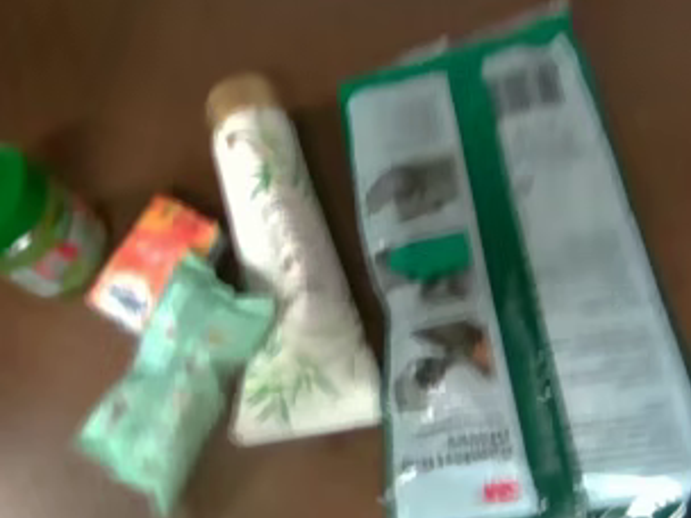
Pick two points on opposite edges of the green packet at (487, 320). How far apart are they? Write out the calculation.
Actual size ≈ 12.2 cm
Opposite edges: (388, 332), (663, 300)
Size in pixels = √((663 - 388)² + (332 - 300)²) = 277 px
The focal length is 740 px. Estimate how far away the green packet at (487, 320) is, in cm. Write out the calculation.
Distance from the camera = focal length × actual size / size in pixels = 740 × 12.2 / 277 = 32.6 cm
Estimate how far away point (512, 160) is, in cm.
37.5
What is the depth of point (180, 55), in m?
0.55
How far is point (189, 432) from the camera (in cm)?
36.1
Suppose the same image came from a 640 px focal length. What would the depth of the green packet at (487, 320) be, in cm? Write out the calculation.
Distance from the camera = focal length × actual size / size in pixels = 640 × 12.2 / 277 = 28.2 cm
